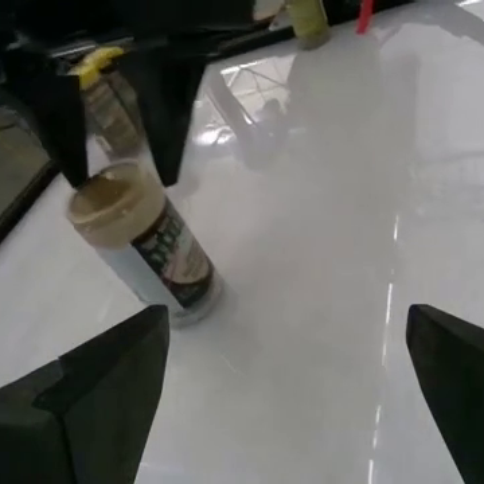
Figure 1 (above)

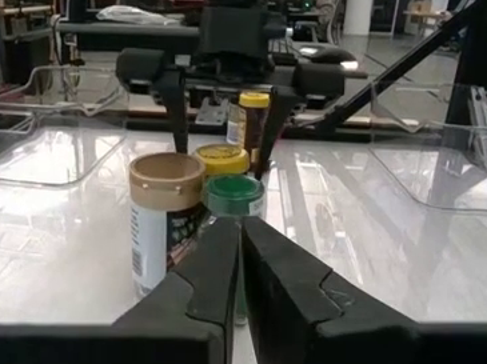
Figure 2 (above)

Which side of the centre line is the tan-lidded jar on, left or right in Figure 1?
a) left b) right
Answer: a
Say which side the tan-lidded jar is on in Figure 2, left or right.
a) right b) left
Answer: b
